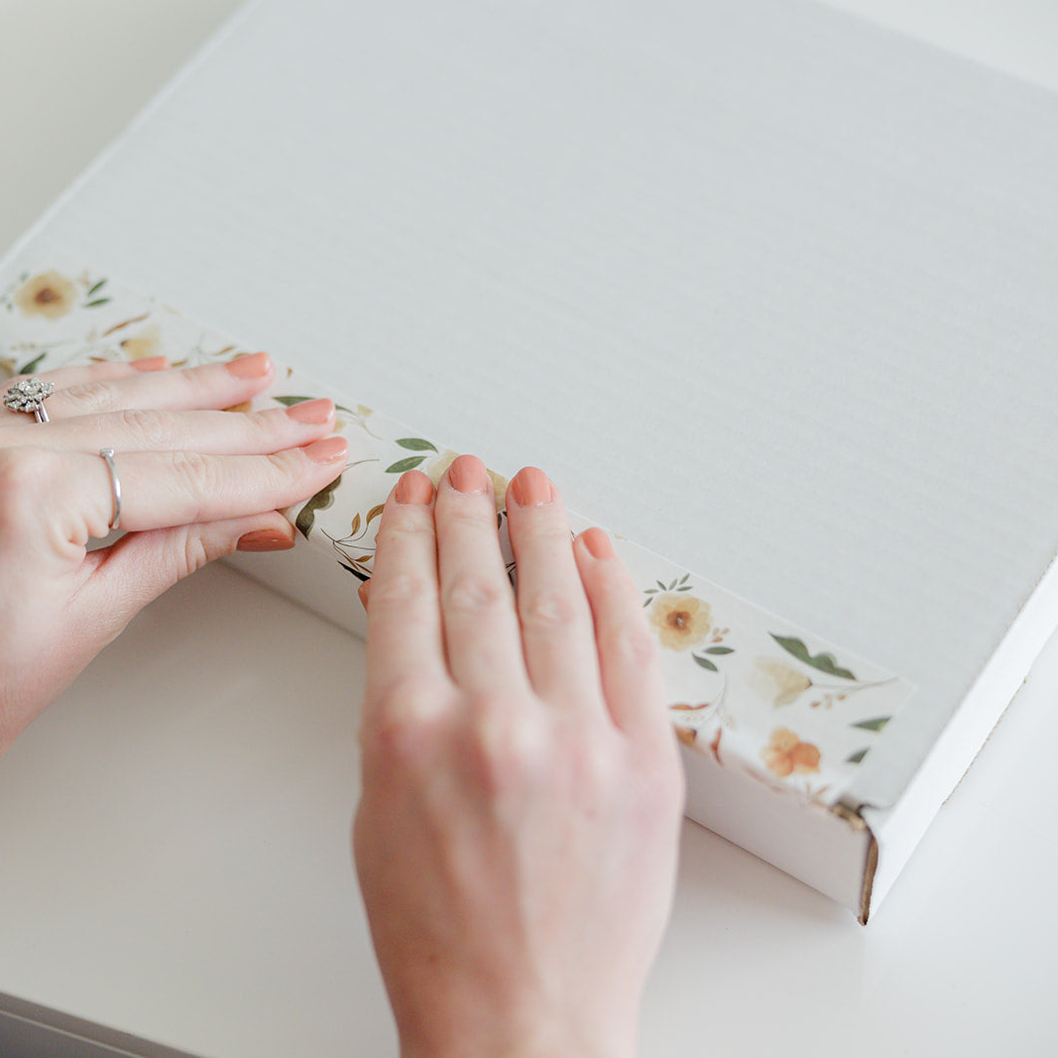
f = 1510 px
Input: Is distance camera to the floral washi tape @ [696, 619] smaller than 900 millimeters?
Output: Yes
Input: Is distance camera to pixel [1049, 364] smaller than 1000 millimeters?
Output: Yes
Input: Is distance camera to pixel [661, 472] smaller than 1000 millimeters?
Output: Yes
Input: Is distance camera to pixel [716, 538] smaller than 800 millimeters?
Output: Yes
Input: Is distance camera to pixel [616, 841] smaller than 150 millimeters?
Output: No
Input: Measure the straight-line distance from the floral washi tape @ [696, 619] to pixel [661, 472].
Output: 4.8 centimeters
